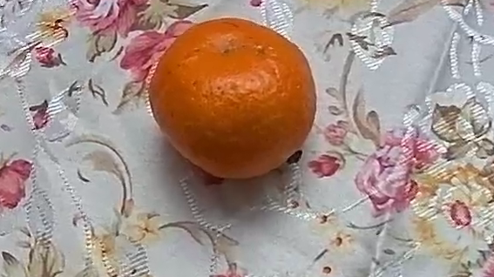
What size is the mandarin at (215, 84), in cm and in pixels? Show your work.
Physical size ≈ 4.2 cm
Edge pixels: (166, 52), (302, 143)
Size in the image = sqrt((302 - 166)^2 + (143 - 52)^2) = 164 px
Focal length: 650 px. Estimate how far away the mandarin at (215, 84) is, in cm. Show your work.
Depth = focal length * physical size / size in the image = 650 * 4.2 / 164 = 16.6 cm
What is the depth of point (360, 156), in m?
0.182
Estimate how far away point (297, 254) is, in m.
0.179
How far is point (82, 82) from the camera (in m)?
0.191
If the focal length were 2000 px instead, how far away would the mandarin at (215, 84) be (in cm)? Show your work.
Depth = focal length * physical size / size in the image = 2000 * 4.2 / 164 = 51.2 cm
